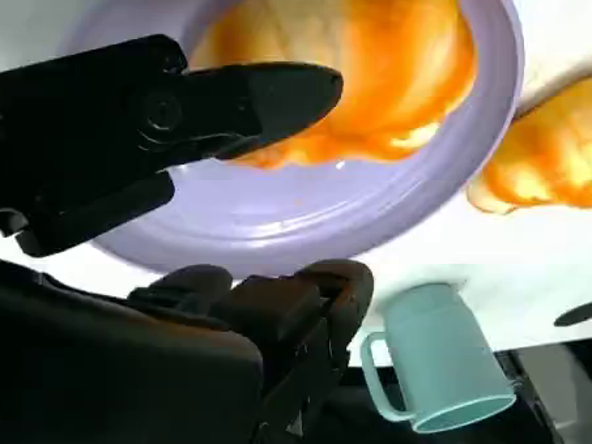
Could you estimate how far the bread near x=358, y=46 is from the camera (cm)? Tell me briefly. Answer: Looks like 15.0 cm.
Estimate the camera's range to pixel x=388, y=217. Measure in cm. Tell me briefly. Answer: About 27.5 cm from the camera.
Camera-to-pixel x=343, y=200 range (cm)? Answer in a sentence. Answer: Its depth is about 27.4 cm.
